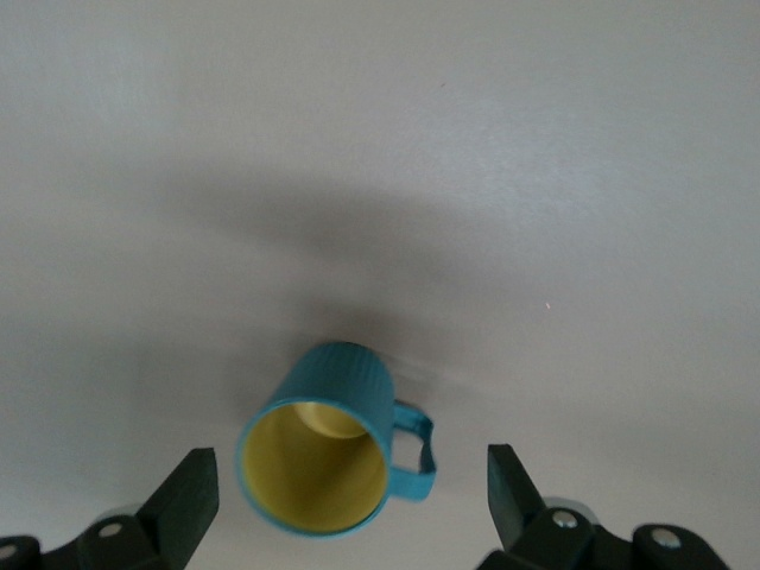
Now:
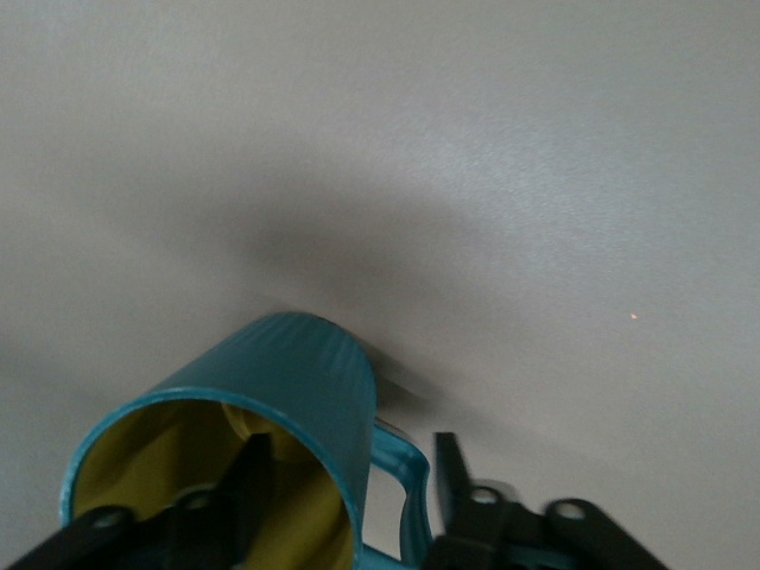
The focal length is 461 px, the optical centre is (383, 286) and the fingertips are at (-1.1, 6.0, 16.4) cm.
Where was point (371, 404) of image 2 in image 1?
[390, 390]
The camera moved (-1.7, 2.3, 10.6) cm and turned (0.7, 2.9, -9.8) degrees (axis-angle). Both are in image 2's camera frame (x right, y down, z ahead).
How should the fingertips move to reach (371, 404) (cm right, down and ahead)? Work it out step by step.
Same point in image 1: (390, 390)
Lens distortion: small
Corrected for the turn = (390, 390) rotated by (-0.7, -2.9, 9.8) degrees = (348, 394)
Parallax in x = 348 − 371 = -23 px
Pixels from centre = 348 − 383 = -35 px
Depth = (focal length × move right − pixels from centre × move ahead) ÷ parallax = (461 × (-1.7) − (-35) × 10.6) ÷ (-23) = (-783.7 − (-371)) ÷ (-23) = -412.7 ÷ (-23) = 17.9 cm
Right of the camera = (x − centre x) × depth ÷ focal length = (371 − 383) × 17.9 ÷ 461 = -0.5 cm
Down from the camera = (y − centre y) × depth ÷ focal length = (404 − 286) × 17.9 ÷ 461 = 4.6 cm
Offset = (right, down, depth) − fingertips = (-0.5, 4.6, 17.9) − (-1.1, 6.0, 16.4) = (0.6, -1.4, 1.5) cm
Would closing now pinch that exact spot? no
